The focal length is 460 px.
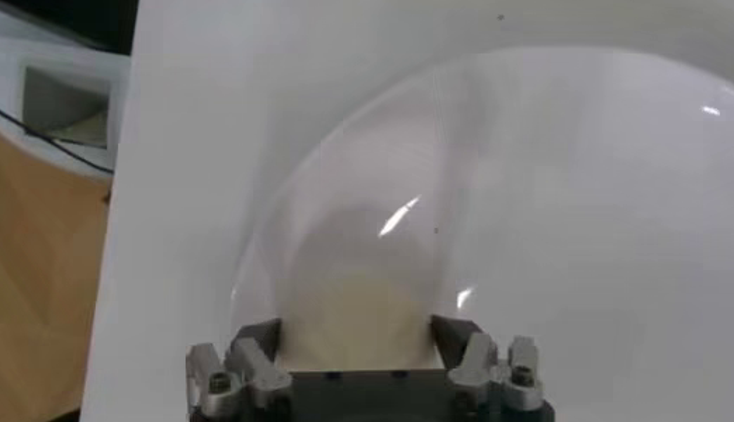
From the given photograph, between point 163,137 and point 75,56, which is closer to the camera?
point 163,137

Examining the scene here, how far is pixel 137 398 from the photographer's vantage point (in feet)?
0.828

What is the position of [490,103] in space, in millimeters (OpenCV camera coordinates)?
(59, -51, 226)

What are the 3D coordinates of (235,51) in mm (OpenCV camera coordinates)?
(-73, -88, 257)

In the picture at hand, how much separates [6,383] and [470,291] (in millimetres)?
1235

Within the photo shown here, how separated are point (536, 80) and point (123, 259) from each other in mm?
238

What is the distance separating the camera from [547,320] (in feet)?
0.776

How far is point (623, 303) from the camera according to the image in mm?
234

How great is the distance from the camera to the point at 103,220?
996 mm

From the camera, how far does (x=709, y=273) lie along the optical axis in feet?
0.755

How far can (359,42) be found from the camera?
9.93 inches

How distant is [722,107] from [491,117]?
0.100 metres

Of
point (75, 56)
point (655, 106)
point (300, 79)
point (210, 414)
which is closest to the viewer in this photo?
point (210, 414)

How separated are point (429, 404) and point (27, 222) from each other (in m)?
1.177

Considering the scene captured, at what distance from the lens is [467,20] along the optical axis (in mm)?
249

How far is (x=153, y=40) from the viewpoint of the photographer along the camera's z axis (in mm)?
260

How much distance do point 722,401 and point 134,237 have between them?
12.49 inches

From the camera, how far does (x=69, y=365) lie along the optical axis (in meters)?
1.007

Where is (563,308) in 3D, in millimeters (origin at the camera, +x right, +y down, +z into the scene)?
(99, 49, 236)

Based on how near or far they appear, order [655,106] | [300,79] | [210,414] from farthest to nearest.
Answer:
[300,79] > [655,106] > [210,414]

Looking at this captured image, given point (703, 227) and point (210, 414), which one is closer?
point (210, 414)

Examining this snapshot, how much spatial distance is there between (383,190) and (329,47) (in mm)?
85

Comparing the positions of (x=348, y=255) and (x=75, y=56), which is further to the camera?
(x=75, y=56)
